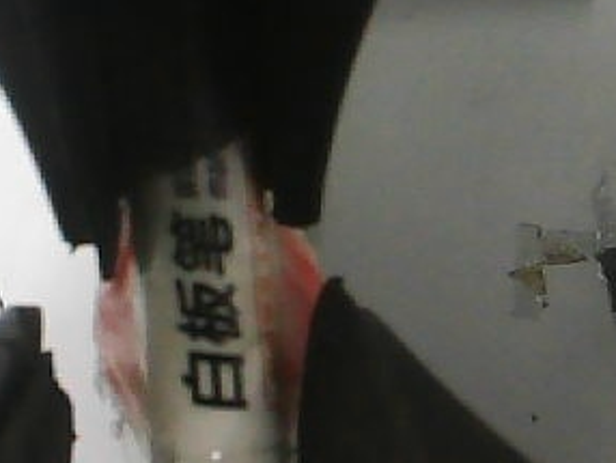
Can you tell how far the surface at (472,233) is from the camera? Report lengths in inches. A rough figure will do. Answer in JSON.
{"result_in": 47}

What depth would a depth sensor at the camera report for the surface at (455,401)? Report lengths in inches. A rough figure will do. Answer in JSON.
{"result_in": 4}

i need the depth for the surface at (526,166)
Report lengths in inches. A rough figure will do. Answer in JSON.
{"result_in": 48}

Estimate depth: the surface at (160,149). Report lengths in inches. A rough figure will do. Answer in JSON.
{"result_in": 4}

